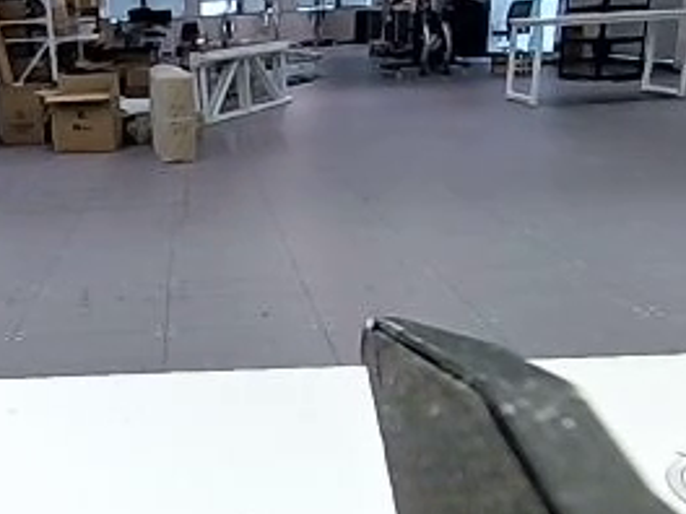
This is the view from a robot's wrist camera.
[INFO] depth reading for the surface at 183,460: 364 millimeters.
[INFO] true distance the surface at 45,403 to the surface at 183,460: 98 millimeters.
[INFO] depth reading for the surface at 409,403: 88 millimeters.
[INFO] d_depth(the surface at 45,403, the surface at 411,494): 319 millimeters.
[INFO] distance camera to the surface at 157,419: 398 millimeters.
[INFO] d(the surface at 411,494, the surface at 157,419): 332 millimeters.
